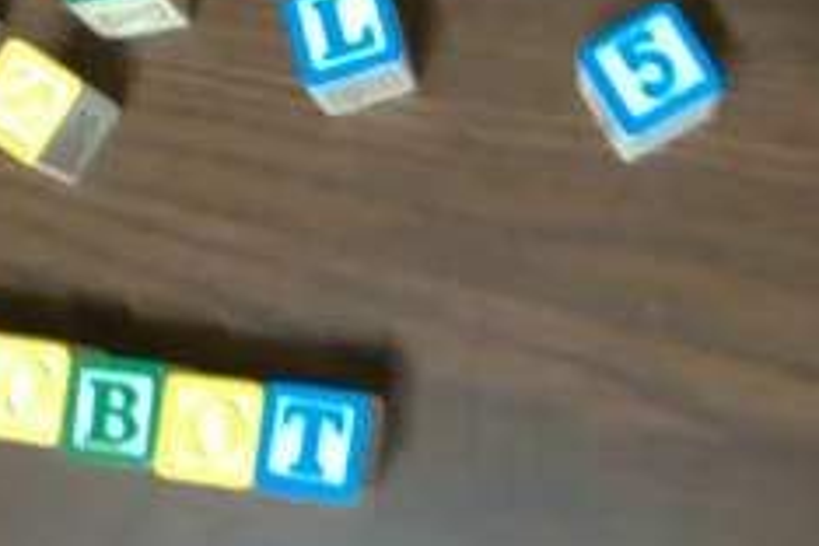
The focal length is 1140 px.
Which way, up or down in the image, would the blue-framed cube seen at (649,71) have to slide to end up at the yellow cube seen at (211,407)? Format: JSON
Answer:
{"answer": "down"}
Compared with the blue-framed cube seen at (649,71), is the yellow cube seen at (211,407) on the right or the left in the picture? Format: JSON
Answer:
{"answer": "left"}
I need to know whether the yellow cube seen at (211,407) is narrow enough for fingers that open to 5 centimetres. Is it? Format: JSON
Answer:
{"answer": true}
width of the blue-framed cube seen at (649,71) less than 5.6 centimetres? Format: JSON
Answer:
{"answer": true}
